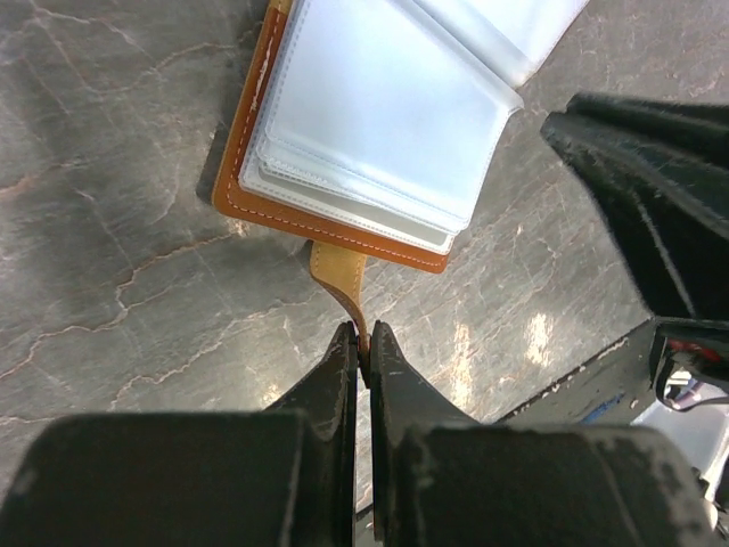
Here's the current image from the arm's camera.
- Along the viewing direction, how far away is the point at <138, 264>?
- 12.5 centimeters
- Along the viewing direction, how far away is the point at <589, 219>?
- 26.1 centimeters
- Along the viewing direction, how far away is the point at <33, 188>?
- 10.6 centimeters
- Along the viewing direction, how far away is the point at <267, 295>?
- 15.3 centimeters
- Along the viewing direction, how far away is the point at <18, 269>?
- 10.9 centimeters
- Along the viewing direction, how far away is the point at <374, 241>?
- 16.0 centimeters
